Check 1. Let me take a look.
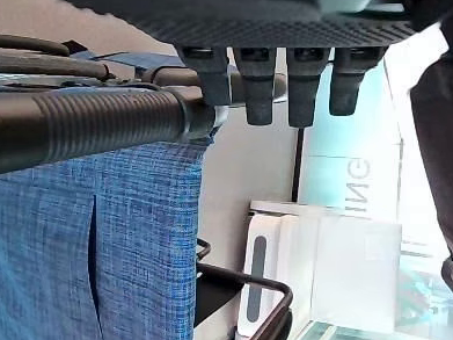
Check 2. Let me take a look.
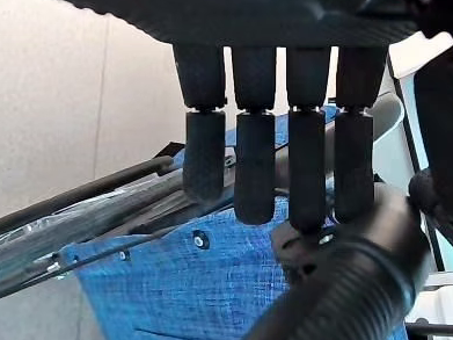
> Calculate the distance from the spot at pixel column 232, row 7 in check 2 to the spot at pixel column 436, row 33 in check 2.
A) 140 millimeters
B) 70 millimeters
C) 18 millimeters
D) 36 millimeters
D)
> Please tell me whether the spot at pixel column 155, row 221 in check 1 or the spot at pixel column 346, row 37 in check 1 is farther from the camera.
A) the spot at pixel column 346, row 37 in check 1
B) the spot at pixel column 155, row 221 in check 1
B)
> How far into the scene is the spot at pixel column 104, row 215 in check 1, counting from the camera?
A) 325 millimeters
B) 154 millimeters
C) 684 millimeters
A)
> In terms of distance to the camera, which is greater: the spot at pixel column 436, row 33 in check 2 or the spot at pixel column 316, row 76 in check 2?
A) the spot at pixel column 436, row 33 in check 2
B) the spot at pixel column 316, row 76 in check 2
B)
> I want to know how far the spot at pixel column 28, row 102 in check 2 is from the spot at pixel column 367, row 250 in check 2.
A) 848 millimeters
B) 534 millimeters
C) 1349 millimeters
A)
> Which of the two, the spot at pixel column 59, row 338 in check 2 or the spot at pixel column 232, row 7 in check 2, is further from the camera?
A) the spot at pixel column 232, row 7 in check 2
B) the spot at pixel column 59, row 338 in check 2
B)
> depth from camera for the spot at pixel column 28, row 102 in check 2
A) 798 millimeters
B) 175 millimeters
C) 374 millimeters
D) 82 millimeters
A)
